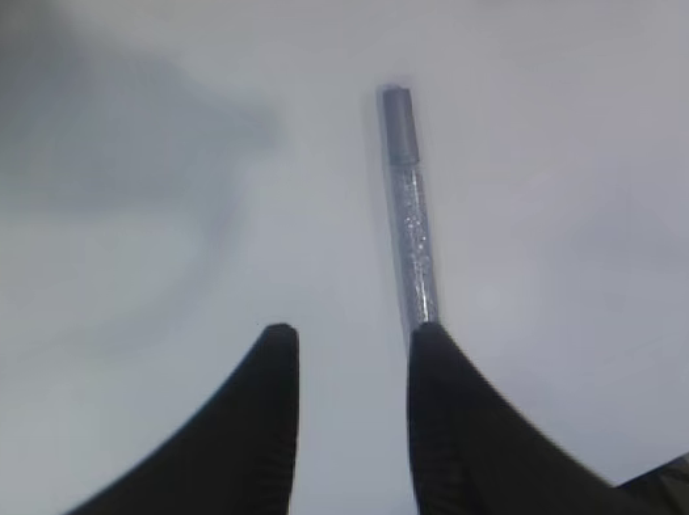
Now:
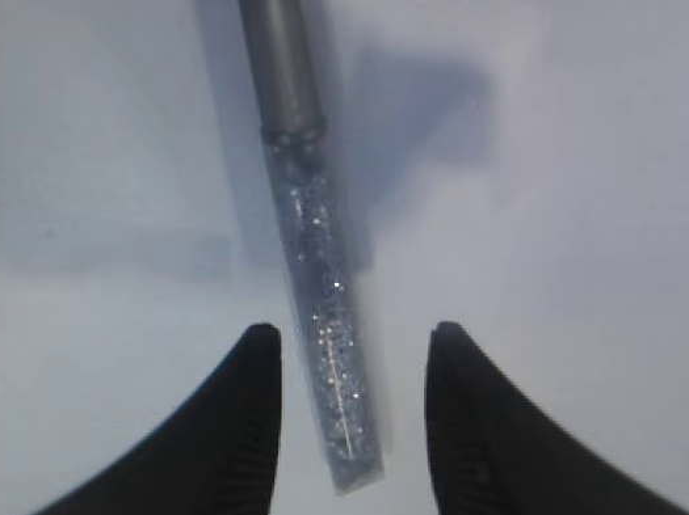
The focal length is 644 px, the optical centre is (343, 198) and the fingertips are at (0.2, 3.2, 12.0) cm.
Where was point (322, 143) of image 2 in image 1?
[418, 166]
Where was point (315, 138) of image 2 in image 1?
[415, 162]
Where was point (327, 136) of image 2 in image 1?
[419, 162]
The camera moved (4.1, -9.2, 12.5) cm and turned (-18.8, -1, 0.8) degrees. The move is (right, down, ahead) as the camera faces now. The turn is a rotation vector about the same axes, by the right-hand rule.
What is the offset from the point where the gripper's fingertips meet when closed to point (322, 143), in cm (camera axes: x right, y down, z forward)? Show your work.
In image 1: (418, 166)
Lens distortion: small
Without the rotation = (418, 166) rotated by (18.8, 1, -0.8) degrees = (434, -59)
Disparity in y = -59 − 143 = -202 px
Pixels from centre = -59 − 198 = -257 px
Depth = (focal length × move down − pixels from centre × move ahead) ÷ disparity = (644 × (-9.2) − (-257) × 12.5) ÷ (-202) = (-5924.8 − (-3212.5)) ÷ (-202) = -2712.3 ÷ (-202) = 13.4 cm
Right of the camera = (x − centre x) × depth ÷ focal length = (322 − 343) × 13.4 ÷ 644 = -0.4 cm
Down from the camera = (y − centre y) × depth ÷ focal length = (143 − 198) × 13.4 ÷ 644 = -1.1 cm
Offset = (right, down, depth) − fingertips = (-0.4, -1.1, 13.4) − (0.2, 3.2, 12.0) = (-0.6, -4.3, 1.4) cm
Between the fingers? no
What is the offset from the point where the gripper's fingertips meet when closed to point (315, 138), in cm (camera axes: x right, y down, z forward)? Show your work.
In image 1: (415, 162)
Lens distortion: small
Without the rotation = (415, 162) rotated by (18.8, 1, -0.8) degrees = (430, -64)
Disparity in y = -64 − 138 = -202 px
Pixels from centre = -64 − 198 = -262 px
Depth = (focal length × move down − pixels from centre × move ahead) ÷ disparity = (644 × (-9.2) − (-262) × 12.5) ÷ (-202) = (-5924.8 − (-3275)) ÷ (-202) = -2649.8 ÷ (-202) = 13.1 cm
Right of the camera = (x − centre x) × depth ÷ focal length = (315 − 343) × 13.1 ÷ 644 = -0.6 cm
Down from the camera = (y − centre y) × depth ÷ focal length = (138 − 198) × 13.1 ÷ 644 = -1.2 cm
Offset = (right, down, depth) − fingertips = (-0.6, -1.2, 13.1) − (0.2, 3.2, 12.0) = (-0.8, -4.4, 1.1) cm
Between the fingers? no
